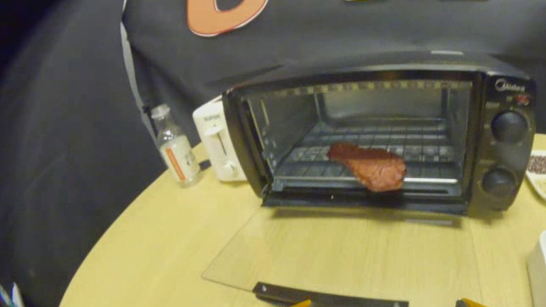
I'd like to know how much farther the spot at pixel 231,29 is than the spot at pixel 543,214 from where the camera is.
roughly 0.482 m
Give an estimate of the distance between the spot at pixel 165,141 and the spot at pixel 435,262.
roughly 0.524 m
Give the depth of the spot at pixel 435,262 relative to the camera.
roughly 0.215 m
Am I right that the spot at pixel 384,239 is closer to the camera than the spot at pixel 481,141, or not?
no
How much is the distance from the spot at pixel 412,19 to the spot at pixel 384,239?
roughly 0.554 m
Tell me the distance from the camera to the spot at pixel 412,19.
roughly 0.502 m
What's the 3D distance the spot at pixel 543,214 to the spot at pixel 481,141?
roughly 0.166 m
